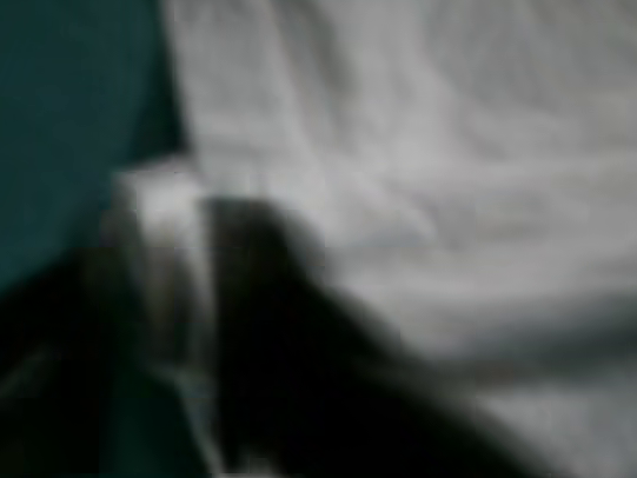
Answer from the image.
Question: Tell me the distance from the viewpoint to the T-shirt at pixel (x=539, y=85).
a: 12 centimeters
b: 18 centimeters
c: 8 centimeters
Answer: b

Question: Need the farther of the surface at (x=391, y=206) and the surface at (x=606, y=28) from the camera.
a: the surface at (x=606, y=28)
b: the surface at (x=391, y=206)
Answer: a

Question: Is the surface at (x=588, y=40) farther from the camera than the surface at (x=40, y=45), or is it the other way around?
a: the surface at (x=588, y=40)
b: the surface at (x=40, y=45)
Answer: a

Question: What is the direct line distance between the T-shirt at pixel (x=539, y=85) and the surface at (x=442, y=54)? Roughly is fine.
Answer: 3 centimeters

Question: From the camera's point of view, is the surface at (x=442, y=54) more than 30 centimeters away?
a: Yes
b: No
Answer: b

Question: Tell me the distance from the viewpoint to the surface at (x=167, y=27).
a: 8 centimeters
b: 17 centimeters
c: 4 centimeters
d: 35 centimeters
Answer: b

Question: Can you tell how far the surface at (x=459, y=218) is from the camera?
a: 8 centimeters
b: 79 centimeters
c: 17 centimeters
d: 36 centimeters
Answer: c

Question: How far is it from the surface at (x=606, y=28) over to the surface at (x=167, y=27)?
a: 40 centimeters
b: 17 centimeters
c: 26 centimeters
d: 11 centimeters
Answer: d

